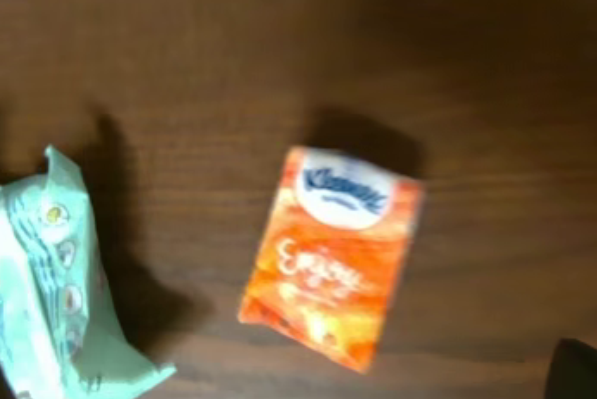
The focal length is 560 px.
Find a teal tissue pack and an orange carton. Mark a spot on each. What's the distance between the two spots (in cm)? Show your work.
Teal tissue pack: pixel (78, 373), depth ≈ 20.8 cm
Orange carton: pixel (339, 232), depth ≈ 20.7 cm
Difference across the image ≈ 11.0 cm
Depth difference = 20.8 − 20.7 = 0.1 cm
Total distance = √(difference across the image² + depth difference²) = √(11.0² + 0.1²) = 11.0 cm
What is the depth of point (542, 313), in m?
0.225
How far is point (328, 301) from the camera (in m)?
0.209
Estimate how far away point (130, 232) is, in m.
0.258
